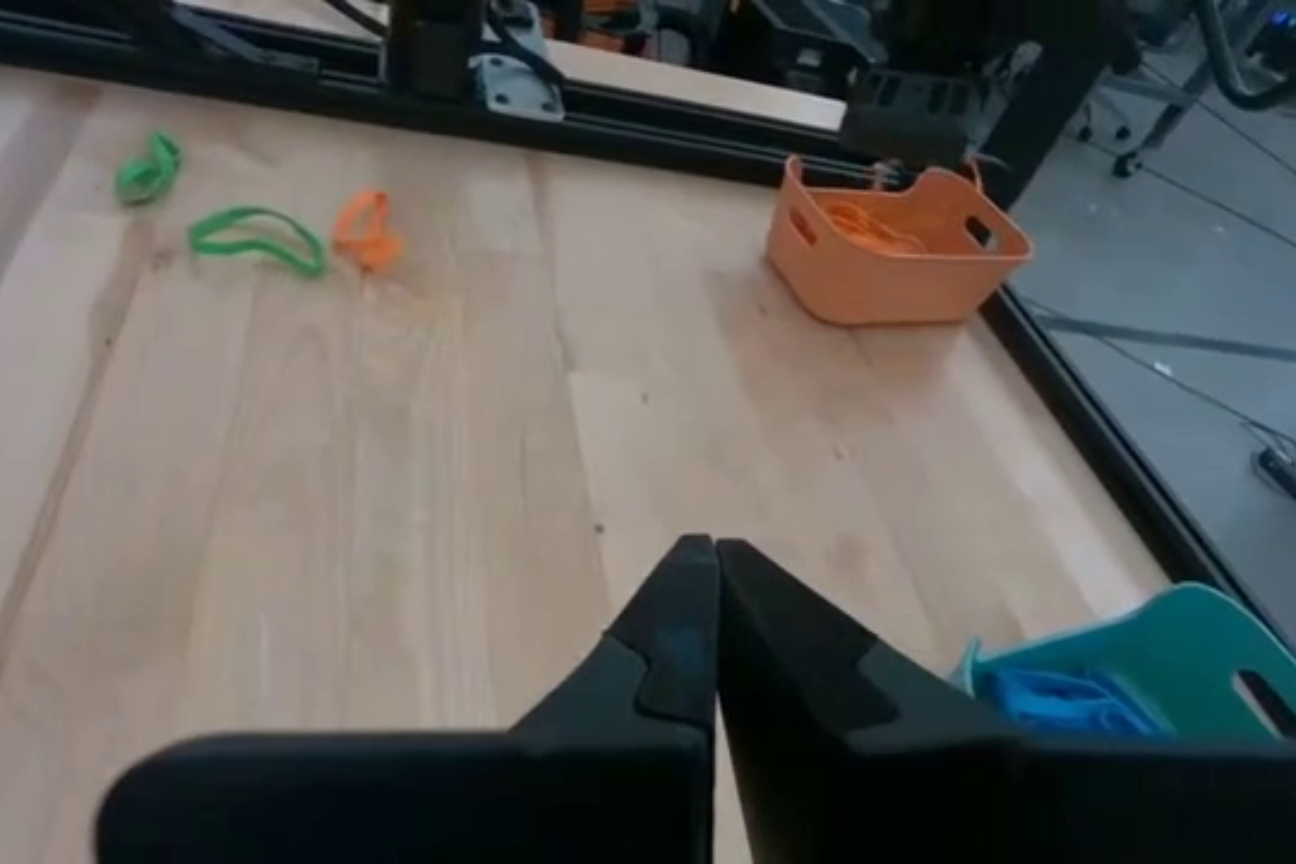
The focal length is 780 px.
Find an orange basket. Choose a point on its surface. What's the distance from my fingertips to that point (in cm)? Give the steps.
Where the fingertips would meet: at (720, 567), depth ~ 10.9 cm
Orange basket: at (886, 255), depth ~ 42.4 cm
Forward = object depth - fingertip depth = 42.4 - 10.9 = 31.5 cm
Right of the fingertips ~ 12.2 cm
Down from the fingertips ~ -11.6 cm
Total distance = sqrt(forward**2 + right**2 + down**2) = sqrt(31.5**2 + 12.2**2 + (-11.6)**2) = 35.7 cm
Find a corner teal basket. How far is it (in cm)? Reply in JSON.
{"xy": [1174, 649], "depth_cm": 31.3}
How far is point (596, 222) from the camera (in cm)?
47.0
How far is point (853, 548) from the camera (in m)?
0.349
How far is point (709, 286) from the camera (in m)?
0.458
